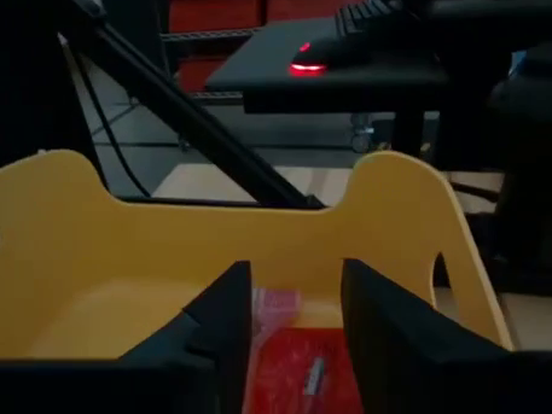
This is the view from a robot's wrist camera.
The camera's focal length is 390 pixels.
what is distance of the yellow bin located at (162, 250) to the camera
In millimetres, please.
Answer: It's 292 mm away.
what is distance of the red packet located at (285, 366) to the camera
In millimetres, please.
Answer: It's 239 mm away.
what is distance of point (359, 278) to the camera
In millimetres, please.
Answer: It's 92 mm away.
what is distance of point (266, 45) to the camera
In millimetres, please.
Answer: It's 755 mm away.
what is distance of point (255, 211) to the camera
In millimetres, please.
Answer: It's 264 mm away.
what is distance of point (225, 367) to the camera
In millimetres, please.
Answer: It's 65 mm away.
